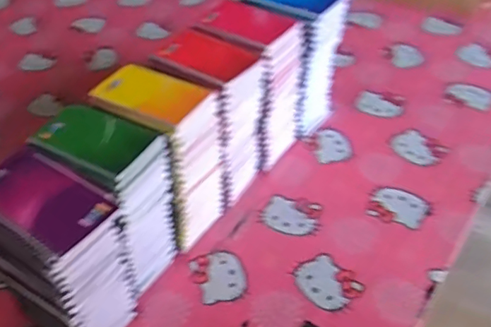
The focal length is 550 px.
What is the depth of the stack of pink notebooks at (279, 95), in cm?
83.0
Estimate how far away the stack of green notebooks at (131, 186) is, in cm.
68.1
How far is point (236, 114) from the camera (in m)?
0.729
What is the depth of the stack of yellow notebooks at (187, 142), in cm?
73.0
